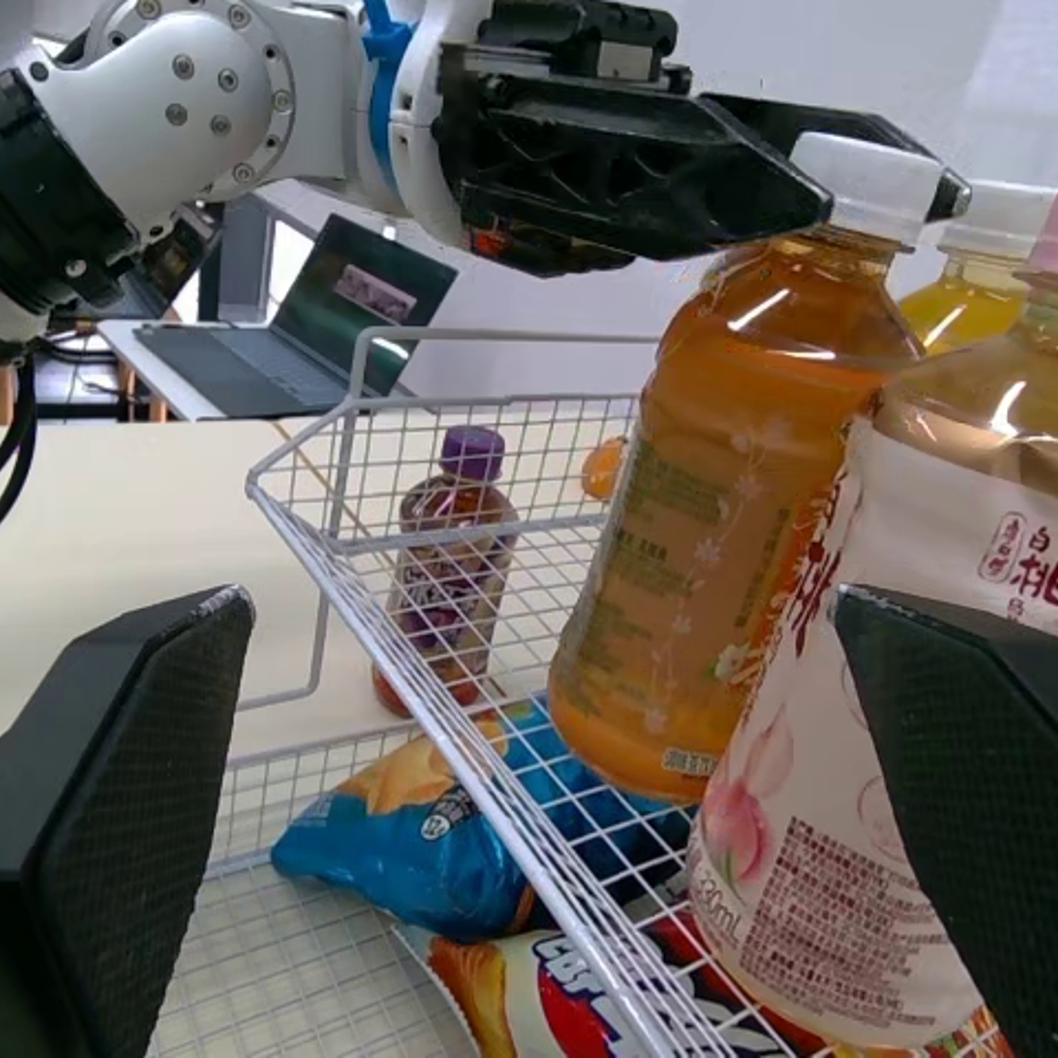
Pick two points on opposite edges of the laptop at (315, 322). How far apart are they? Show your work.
Actual span ~ 38.9 cm
Endpoints: (199, 391), (427, 257)
Apparent span = sqrt((427 - 199)**2 + (391 - 257)**2) = 264 px
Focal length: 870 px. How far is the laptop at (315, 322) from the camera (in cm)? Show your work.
Depth = focal length * actual span / apparent span = 870 * 38.9 / 264 = 128.2 cm
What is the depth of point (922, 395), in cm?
14.3
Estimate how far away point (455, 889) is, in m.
0.263
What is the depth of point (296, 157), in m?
0.264
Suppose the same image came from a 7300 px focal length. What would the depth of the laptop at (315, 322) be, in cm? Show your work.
Depth = focal length * actual span / apparent span = 7300 * 38.9 / 264 = 1075.6 cm
